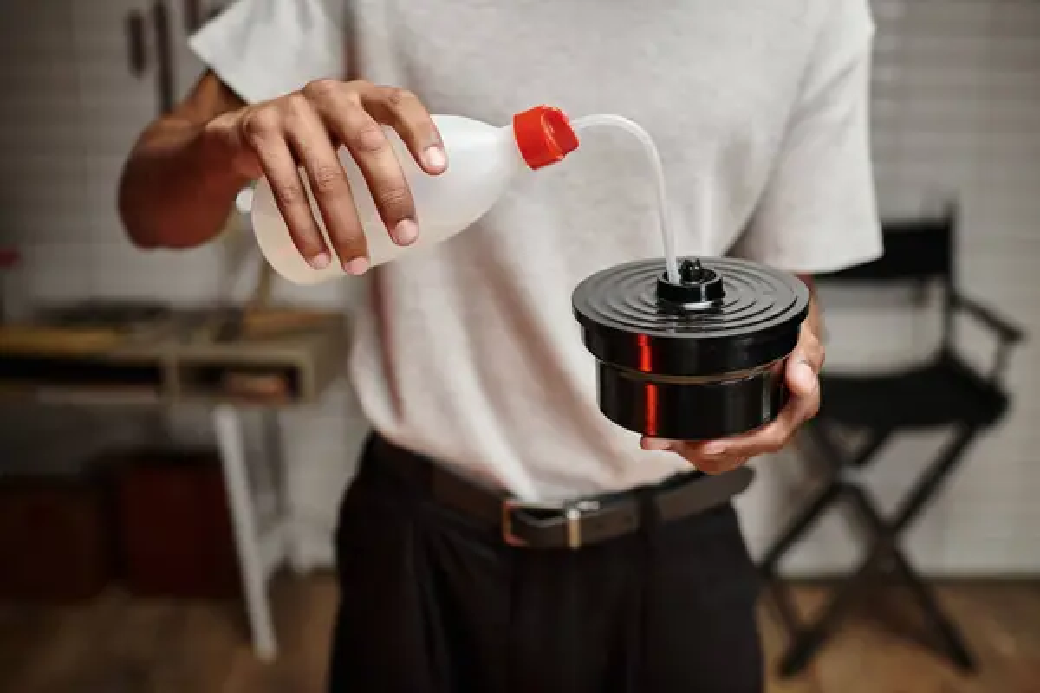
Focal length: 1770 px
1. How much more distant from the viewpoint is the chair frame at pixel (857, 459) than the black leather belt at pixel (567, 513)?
4.3 feet
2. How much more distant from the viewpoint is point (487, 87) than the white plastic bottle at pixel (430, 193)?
0.6 feet
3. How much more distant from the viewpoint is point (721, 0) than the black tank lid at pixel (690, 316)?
0.8 feet
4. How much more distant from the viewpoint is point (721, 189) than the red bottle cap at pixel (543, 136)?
0.9 feet
